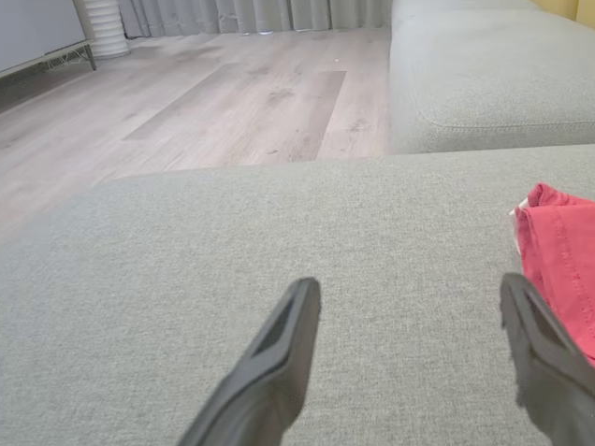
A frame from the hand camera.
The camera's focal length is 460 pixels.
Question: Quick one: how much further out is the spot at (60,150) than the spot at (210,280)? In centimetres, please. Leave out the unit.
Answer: 148.4

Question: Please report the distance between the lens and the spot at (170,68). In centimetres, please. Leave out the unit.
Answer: 283.3

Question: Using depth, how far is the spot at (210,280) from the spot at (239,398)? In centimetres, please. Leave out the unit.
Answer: 24.3

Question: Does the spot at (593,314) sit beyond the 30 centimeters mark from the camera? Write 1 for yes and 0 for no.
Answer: 0

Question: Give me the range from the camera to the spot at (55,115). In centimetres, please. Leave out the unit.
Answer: 219.7

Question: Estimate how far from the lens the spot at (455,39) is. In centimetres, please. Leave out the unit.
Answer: 98.8

